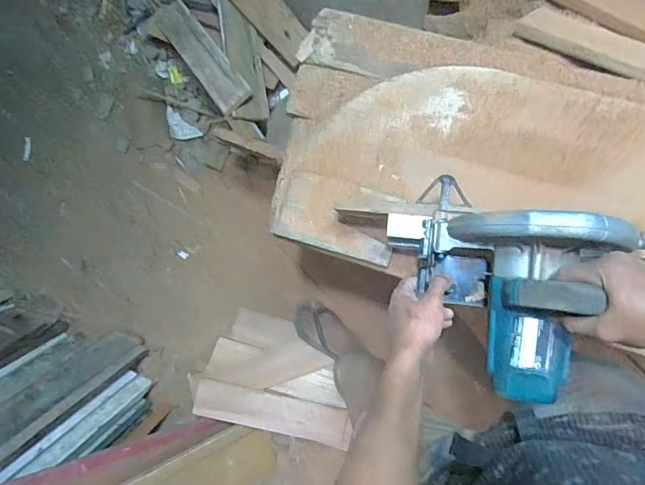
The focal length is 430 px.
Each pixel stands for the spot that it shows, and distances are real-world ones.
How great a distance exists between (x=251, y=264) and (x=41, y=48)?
3.376 ft

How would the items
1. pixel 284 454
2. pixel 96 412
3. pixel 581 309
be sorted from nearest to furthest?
pixel 581 309
pixel 96 412
pixel 284 454

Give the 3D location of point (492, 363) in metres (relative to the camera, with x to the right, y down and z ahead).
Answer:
(0.208, 0.147, 0.512)

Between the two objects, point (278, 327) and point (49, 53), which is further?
point (49, 53)

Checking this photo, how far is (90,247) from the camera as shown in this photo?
1477 mm

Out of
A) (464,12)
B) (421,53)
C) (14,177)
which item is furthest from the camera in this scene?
(14,177)

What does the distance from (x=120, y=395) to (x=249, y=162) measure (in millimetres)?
789

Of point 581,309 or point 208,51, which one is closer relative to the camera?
point 581,309

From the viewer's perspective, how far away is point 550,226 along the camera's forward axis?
443 mm

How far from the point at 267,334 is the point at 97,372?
48.7 cm

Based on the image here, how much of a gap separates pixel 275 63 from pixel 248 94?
0.176 metres

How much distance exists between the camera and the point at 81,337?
1466 millimetres

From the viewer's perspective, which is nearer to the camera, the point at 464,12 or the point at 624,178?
the point at 624,178

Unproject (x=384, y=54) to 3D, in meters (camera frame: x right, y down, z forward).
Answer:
(0.110, -0.331, 0.770)

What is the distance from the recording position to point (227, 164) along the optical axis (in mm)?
1403

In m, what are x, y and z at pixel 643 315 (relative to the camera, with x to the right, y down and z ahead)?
(0.295, 0.067, 0.381)

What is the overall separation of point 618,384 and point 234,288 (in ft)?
3.719

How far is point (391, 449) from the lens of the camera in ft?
1.409

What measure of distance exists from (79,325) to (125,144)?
0.621 m

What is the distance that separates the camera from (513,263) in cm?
50.0

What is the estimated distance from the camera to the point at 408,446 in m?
0.446

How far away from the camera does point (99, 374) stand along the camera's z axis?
1.252 m

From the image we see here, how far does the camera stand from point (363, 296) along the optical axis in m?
1.315
